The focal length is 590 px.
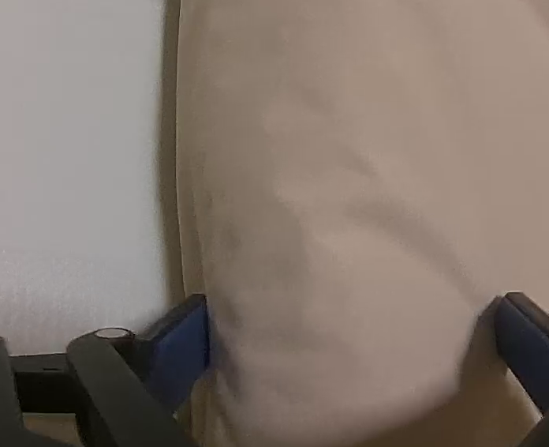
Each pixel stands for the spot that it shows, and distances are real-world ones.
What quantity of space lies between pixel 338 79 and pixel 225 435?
0.305 feet

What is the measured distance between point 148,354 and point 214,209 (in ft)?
0.146

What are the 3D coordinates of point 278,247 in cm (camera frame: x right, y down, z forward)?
(0.1, 0.6, 13.6)

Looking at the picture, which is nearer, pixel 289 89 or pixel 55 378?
pixel 55 378

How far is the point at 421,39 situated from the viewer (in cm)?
14.4

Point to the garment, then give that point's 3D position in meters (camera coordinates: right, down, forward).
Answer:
[425,44], at (0.039, -0.046, 0.145)

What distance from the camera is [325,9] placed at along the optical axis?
0.140m

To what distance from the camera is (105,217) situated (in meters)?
0.182

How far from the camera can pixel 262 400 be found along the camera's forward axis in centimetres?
13.6

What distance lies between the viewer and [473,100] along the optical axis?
151mm

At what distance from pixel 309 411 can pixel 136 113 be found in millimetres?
114

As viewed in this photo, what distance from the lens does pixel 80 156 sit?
0.182 metres

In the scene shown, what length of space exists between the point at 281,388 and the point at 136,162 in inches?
3.66

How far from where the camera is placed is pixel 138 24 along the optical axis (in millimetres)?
201

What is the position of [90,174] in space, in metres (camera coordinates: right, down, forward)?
(-0.059, -0.014, 0.183)

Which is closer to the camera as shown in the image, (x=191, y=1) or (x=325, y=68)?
(x=325, y=68)

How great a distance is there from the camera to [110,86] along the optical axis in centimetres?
19.1
